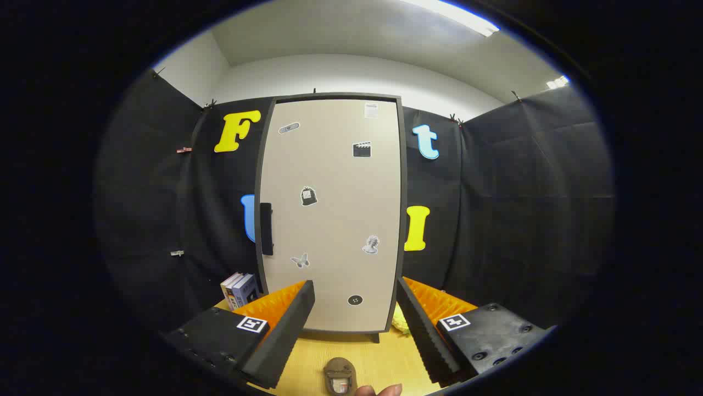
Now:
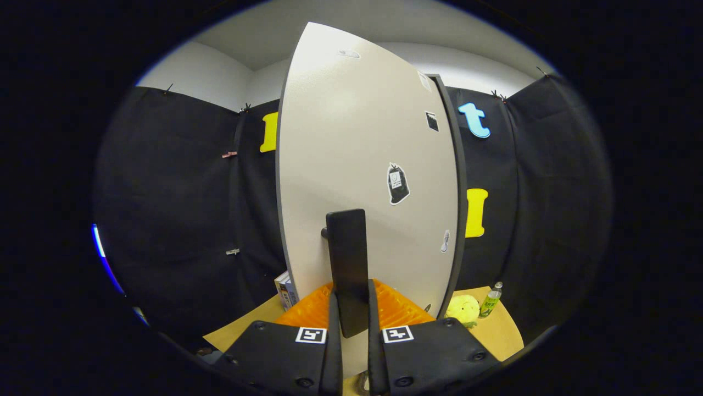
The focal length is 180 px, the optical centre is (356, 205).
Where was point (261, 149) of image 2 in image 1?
[215, 149]
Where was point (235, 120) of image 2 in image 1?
[198, 115]
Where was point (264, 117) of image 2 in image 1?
[226, 117]
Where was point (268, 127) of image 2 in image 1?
[227, 128]
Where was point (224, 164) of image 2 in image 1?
[178, 159]
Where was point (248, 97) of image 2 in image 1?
[217, 92]
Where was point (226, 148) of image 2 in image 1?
[183, 143]
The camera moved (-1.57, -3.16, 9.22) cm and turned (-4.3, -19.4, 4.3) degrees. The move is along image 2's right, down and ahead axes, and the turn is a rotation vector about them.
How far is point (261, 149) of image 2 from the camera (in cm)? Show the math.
Same point in image 1: (215, 149)
Lens distortion: too large to triangulate
Estimated depth: about 92.0 cm
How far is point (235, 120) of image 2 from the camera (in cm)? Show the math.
Same point in image 1: (198, 115)
Lens distortion: too large to triangulate
Estimated depth: about 91.4 cm
